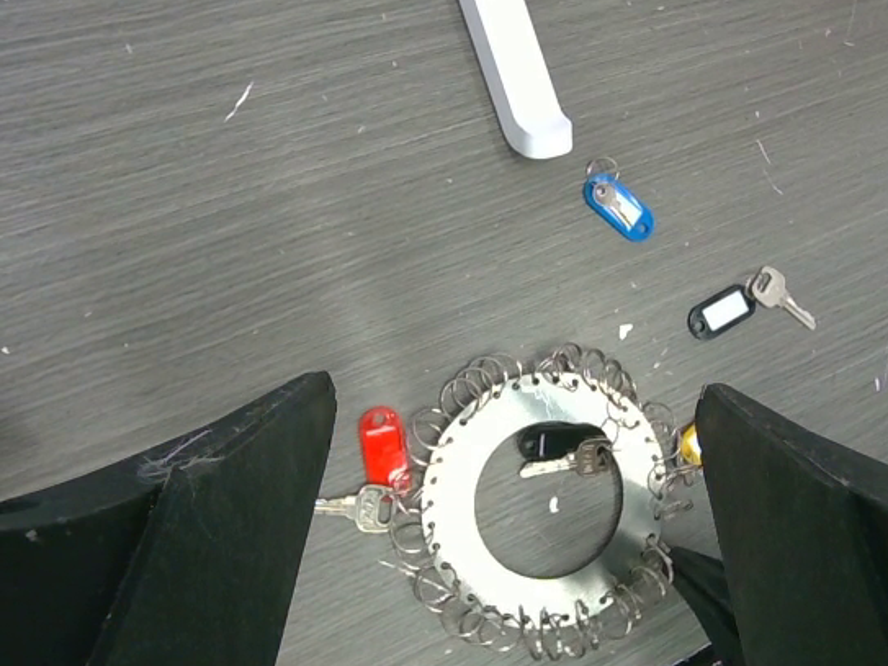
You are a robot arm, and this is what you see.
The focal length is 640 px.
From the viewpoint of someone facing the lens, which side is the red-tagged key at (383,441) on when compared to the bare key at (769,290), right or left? right
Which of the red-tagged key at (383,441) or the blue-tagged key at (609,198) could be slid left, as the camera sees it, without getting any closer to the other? the red-tagged key
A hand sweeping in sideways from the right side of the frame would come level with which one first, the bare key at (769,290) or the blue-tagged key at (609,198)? the bare key
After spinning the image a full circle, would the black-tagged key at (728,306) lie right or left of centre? right
